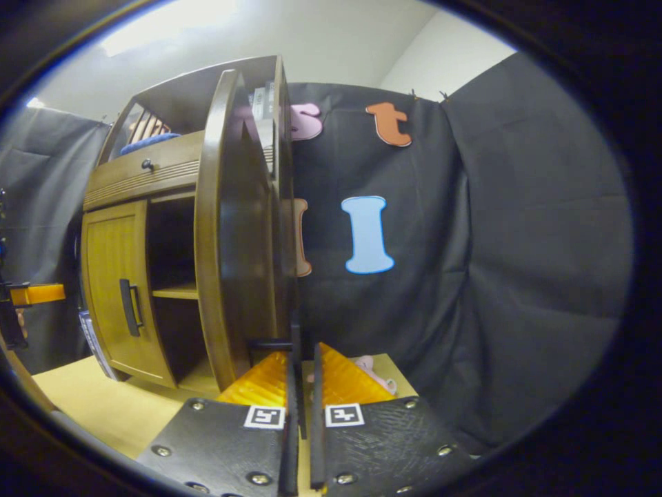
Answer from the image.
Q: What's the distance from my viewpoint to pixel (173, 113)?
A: Roughly 0.611 meters.
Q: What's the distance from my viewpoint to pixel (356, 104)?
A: Roughly 0.843 meters.
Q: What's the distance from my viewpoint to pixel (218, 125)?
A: Roughly 0.095 meters.
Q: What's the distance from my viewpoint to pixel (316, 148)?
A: Roughly 0.804 meters.
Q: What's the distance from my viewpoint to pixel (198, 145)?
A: Roughly 0.358 meters.
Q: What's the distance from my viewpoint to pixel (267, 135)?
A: Roughly 0.376 meters.
